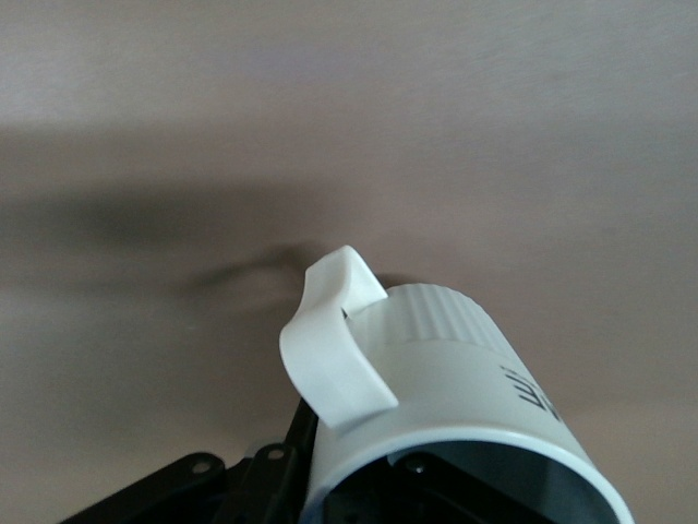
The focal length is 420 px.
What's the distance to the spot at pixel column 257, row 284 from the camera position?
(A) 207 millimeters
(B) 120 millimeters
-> A
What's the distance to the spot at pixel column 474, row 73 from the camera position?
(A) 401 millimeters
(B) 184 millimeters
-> B
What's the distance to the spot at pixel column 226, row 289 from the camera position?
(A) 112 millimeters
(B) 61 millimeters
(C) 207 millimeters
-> C
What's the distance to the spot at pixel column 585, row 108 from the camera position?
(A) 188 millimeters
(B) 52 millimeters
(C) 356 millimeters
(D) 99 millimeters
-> A
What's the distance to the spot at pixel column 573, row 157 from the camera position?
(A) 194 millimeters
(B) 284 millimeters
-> A
